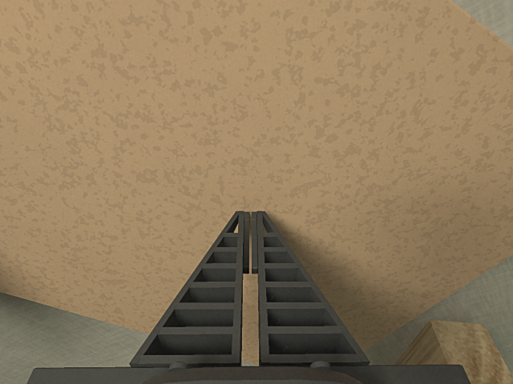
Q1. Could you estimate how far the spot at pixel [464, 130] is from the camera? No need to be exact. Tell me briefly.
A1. About 0.13 metres from the camera.

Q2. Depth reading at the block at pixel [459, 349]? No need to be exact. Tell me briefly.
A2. 0.24 metres, roughly.

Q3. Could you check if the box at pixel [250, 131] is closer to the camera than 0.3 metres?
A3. Yes.

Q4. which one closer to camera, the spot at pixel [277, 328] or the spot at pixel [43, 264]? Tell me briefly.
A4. The spot at pixel [277, 328] is nearer.

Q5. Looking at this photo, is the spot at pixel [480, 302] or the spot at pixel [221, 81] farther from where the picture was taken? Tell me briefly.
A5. The spot at pixel [480, 302] is the more distant one.

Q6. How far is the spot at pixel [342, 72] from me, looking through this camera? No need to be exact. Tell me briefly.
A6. Somewhere near 0.12 metres.

